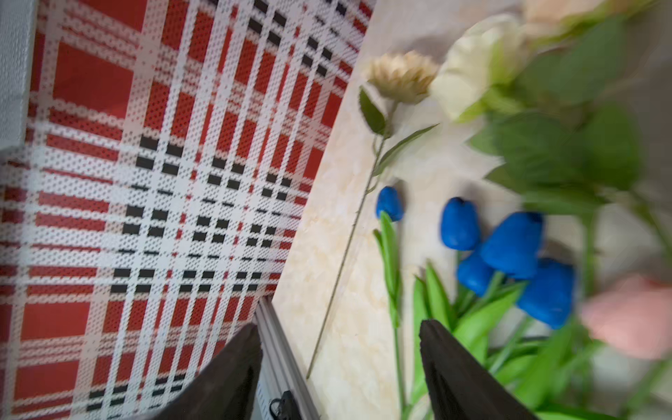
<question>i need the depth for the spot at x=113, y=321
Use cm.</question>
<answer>44.0 cm or so.</answer>
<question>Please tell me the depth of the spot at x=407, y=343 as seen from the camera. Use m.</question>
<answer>0.258 m from the camera.</answer>
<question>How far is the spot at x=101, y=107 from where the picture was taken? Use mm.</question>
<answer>333 mm from the camera.</answer>
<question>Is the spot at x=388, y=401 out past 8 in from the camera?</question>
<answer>yep</answer>
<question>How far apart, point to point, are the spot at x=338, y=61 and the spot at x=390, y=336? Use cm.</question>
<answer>Somewhere around 48.1 cm.</answer>
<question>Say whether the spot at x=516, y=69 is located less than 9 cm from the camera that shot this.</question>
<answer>nope</answer>
